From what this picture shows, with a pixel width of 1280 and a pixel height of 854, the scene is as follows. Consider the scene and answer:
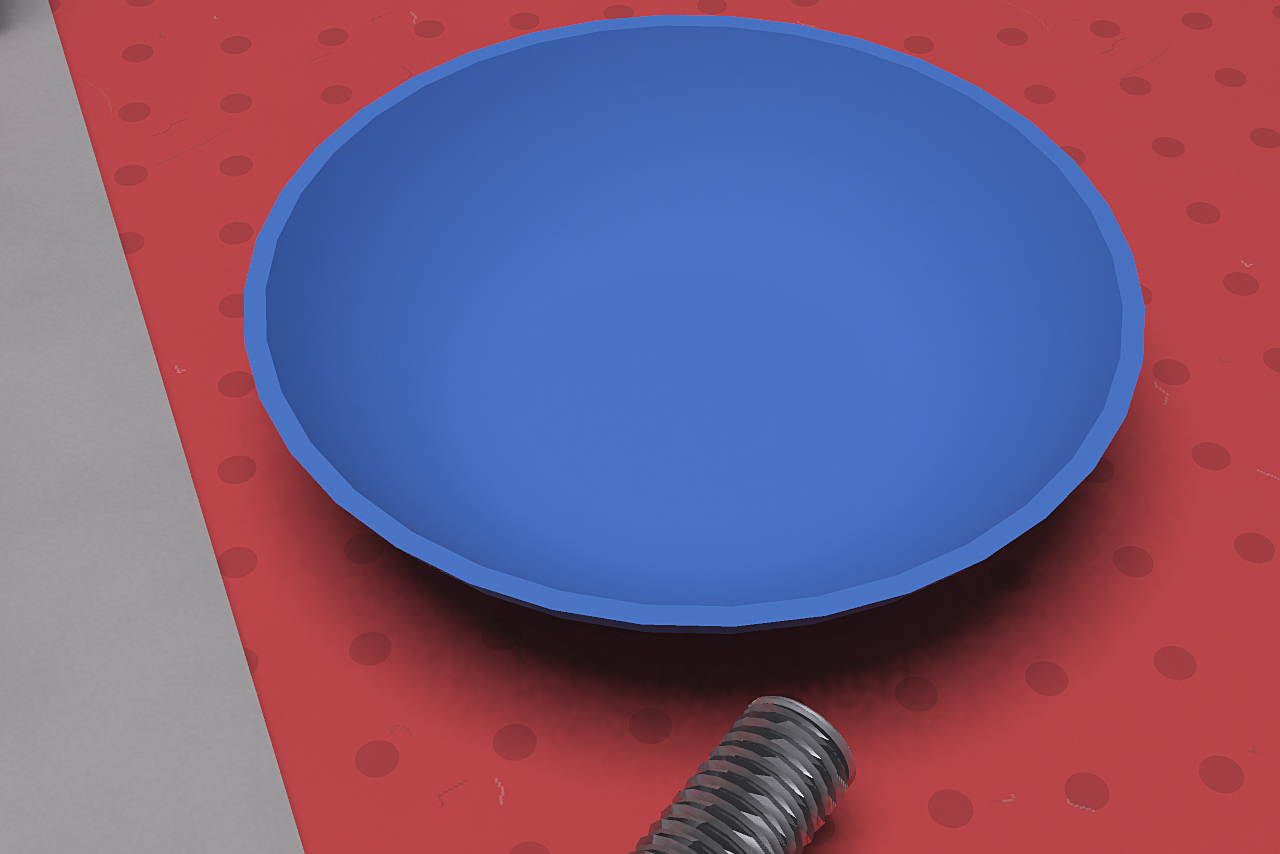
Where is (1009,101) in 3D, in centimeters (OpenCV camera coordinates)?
(6.6, -5.8, 34.4)

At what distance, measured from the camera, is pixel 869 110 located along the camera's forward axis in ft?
1.01

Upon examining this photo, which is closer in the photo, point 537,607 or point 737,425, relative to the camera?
point 537,607

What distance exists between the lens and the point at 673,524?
270 millimetres

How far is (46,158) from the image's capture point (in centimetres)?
33.1

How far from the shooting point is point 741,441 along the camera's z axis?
0.922ft

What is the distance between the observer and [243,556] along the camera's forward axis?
0.890 feet

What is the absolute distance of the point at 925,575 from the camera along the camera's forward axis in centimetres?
23.3

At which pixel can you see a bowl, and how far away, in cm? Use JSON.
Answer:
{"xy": [694, 322], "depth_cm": 29.8}

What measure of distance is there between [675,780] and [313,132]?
0.480 feet

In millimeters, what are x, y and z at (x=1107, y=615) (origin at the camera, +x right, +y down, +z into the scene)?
(64, 26, 264)

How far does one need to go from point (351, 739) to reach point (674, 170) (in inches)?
4.42

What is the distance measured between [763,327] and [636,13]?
0.301 feet

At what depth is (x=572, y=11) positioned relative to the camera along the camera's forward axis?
0.36 metres

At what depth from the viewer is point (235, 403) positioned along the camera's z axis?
29.2 cm

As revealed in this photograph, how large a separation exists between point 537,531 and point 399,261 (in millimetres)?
52

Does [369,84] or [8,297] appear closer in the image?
[8,297]

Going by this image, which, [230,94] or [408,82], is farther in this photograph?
[230,94]
